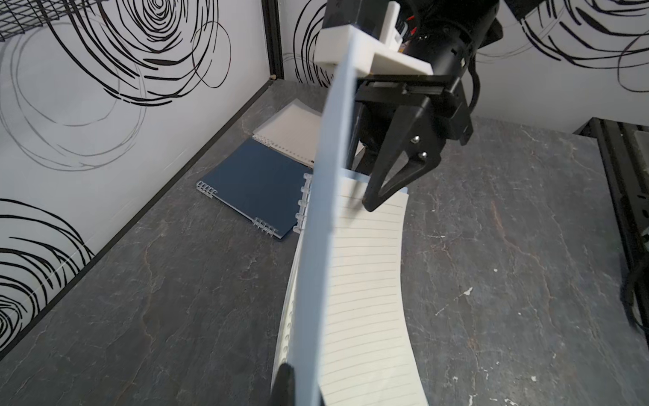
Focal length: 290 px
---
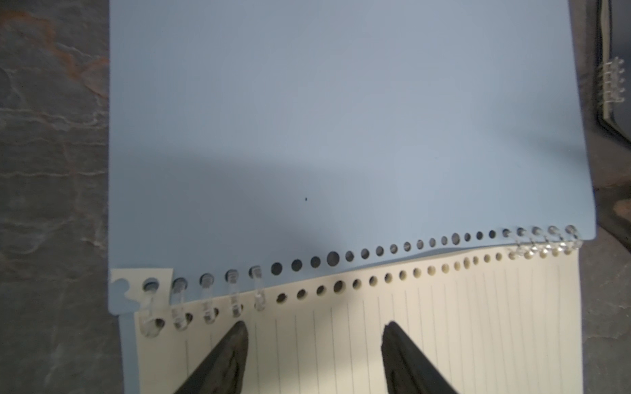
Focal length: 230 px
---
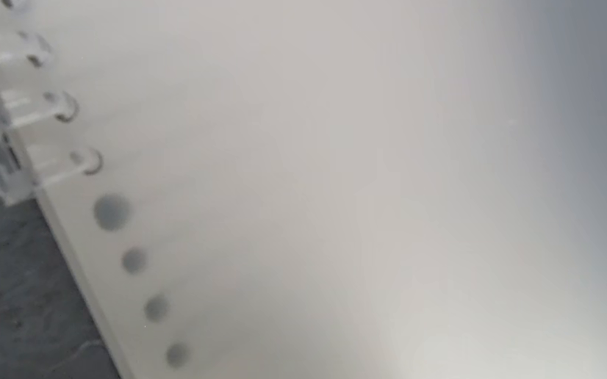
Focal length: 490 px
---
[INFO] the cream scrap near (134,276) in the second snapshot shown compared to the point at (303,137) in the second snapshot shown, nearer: The cream scrap near (134,276) in the second snapshot shown.
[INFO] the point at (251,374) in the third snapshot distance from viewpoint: 10.6 cm.
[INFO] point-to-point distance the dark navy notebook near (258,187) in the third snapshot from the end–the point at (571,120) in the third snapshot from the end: 66.5 cm.
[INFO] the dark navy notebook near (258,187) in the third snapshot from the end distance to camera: 51.5 cm.
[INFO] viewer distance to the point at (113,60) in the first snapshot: 41.0 cm.
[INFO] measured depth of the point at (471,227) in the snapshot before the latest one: 14.6 cm.
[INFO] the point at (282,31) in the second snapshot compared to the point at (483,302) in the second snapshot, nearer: The point at (282,31) in the second snapshot.
